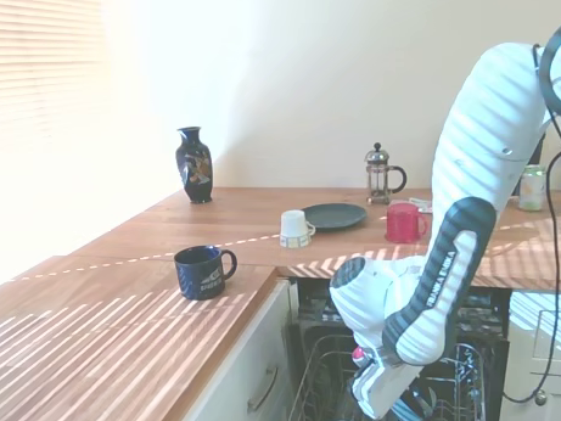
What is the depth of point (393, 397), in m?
0.808
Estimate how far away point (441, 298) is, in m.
0.607
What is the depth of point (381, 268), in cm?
72.0
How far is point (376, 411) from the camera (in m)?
0.790
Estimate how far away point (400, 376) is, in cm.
81.2
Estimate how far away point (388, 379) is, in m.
0.800
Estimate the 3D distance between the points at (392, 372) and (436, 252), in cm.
29.5
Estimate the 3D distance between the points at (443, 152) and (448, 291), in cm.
17.3
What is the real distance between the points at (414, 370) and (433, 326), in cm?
23.5
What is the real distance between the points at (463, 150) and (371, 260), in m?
0.231
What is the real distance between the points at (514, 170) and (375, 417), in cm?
45.2
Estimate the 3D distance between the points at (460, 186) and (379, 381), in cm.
36.6
